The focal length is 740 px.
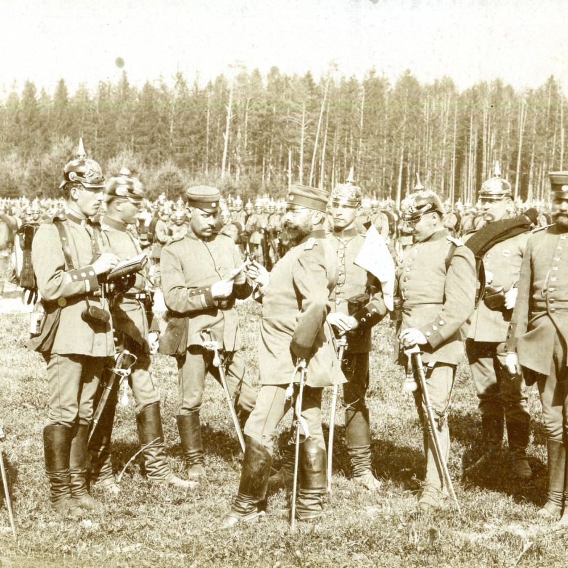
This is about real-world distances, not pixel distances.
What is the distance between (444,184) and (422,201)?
7081 cm

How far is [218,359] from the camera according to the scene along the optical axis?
636cm

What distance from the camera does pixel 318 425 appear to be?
552cm

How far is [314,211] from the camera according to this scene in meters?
5.46

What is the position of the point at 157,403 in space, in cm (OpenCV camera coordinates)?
(-112, 106, 653)

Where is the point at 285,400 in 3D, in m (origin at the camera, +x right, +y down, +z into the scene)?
(0.01, 0.85, 5.40)

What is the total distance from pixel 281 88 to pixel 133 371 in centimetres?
7035

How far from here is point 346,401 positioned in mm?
6711

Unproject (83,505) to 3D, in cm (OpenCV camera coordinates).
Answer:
(-155, 171, 568)

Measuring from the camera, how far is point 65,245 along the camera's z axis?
5504 millimetres

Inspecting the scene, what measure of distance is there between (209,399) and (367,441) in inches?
111

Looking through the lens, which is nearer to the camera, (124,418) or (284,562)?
(284,562)

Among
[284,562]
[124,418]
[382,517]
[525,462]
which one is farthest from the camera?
[124,418]

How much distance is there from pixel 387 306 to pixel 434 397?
2.86ft

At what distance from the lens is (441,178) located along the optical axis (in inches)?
2712

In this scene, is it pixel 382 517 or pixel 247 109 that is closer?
pixel 382 517

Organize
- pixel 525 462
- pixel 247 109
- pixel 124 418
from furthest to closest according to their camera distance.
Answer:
1. pixel 247 109
2. pixel 124 418
3. pixel 525 462

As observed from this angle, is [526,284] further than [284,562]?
Yes

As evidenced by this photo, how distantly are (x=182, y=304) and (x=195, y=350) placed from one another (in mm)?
433

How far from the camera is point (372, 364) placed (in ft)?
35.4

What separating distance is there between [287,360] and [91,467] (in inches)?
88.1

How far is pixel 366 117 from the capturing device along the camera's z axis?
66.5 meters

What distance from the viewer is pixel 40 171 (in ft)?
205
